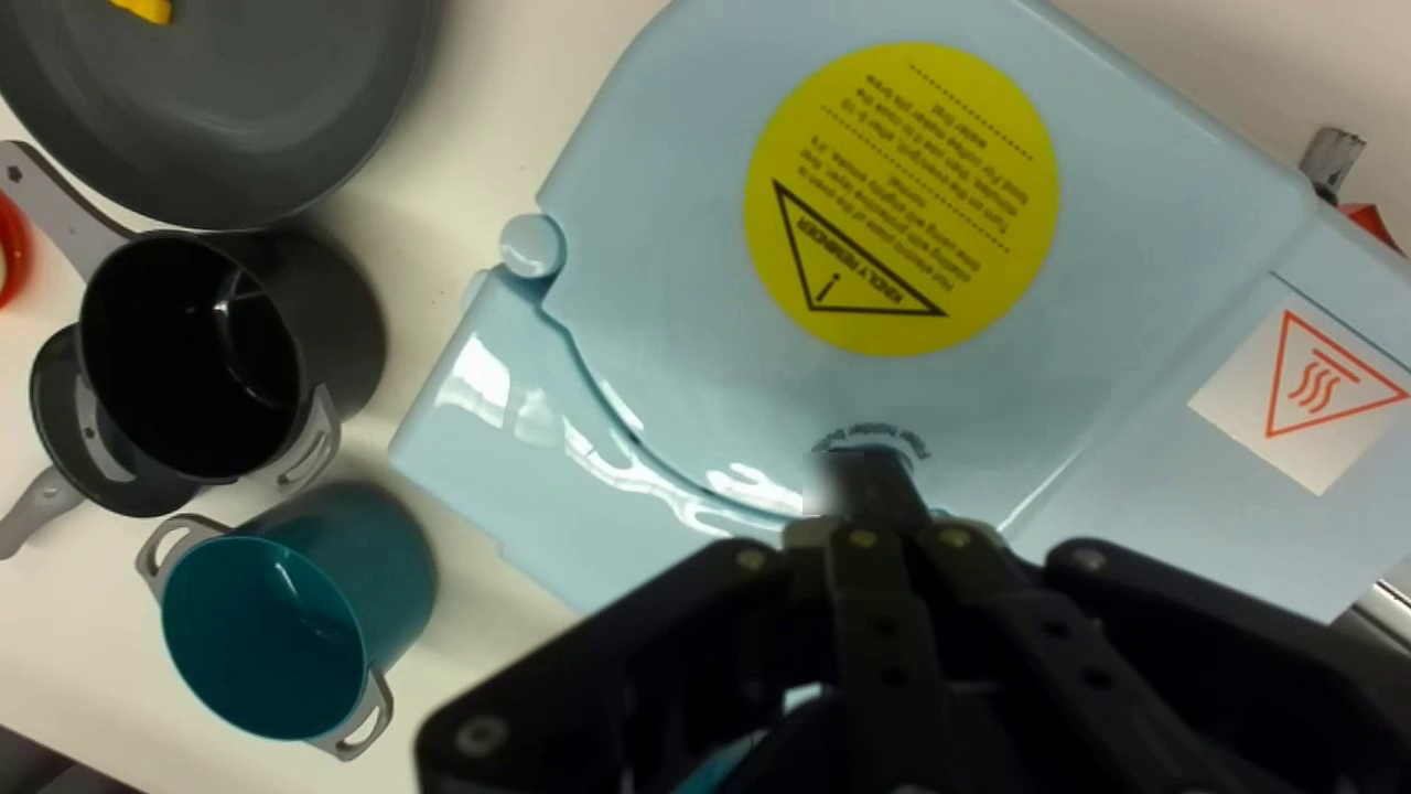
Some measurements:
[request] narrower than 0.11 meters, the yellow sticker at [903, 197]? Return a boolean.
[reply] true
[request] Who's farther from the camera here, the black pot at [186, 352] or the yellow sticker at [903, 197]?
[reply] the black pot
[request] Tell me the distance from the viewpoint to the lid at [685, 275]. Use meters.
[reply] 0.184 meters
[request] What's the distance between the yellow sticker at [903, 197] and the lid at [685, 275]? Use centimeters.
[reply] 5.0 centimeters
